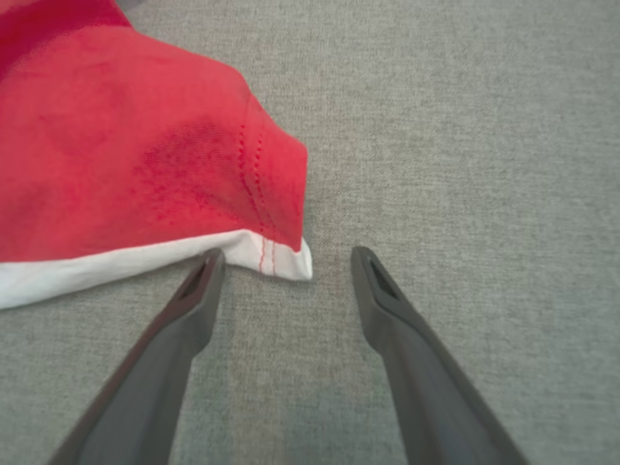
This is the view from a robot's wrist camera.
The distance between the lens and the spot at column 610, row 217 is 120 millimeters.
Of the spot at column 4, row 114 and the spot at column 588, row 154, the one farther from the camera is the spot at column 588, row 154.
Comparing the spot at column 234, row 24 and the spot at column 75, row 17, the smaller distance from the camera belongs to the spot at column 75, row 17.
